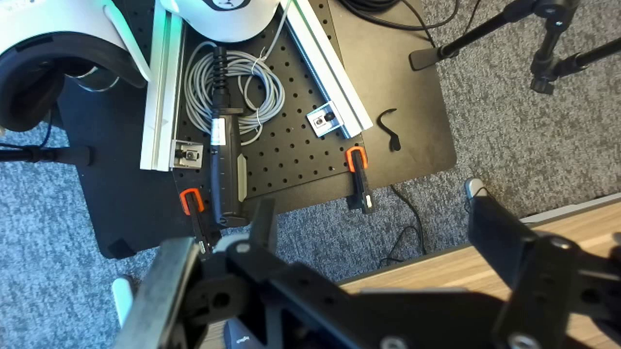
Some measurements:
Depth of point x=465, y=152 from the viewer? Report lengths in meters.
1.41
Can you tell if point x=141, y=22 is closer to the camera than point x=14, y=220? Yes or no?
yes
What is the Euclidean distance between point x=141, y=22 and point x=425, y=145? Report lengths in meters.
0.49
